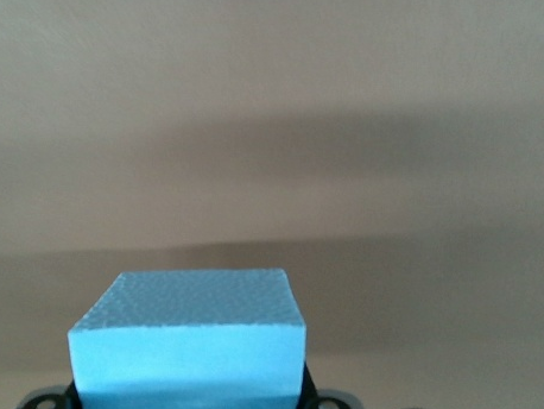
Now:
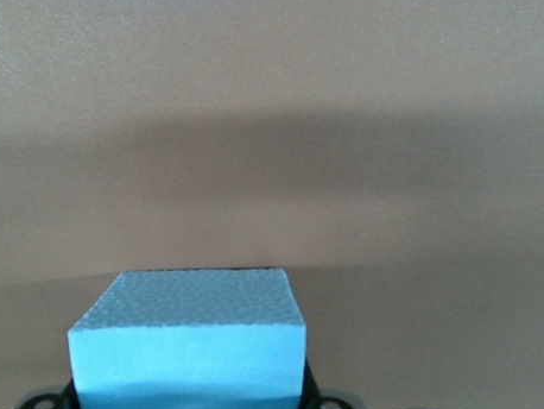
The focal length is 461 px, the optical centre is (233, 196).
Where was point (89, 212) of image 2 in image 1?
[227, 235]
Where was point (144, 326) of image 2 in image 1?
moved
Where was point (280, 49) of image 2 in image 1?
[370, 120]
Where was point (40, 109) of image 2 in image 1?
[197, 163]
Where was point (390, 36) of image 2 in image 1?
[449, 110]
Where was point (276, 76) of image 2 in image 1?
[366, 139]
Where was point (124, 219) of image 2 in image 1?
[252, 241]
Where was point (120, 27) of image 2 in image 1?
[257, 106]
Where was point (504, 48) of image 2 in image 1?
[533, 118]
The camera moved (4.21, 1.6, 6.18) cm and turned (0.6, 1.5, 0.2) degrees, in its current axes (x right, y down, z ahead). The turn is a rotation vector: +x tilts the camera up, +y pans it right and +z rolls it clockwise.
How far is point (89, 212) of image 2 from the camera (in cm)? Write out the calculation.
Same point in image 1: (227, 235)
Lens distortion: small
With the camera's turn undone = (227, 235) rotated by (-0.6, -1.5, -0.2) degrees = (215, 240)
Parallax in x = 215 - 89 = 126 px
Pixels from centre = 215 - 233 = -18 px
Depth = (focal length * move right - pixels from centre * move ahead) / parallax = (461 * 4.21 - (-18) * 6.18) / 126 = (1940.81 - (-111.24)) / 126 = 2052.05 / 126 = 16.3 cm
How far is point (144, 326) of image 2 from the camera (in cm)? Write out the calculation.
Same point in image 1: it moved, so can't triangulate
Depth by eye ~ 11.5 cm
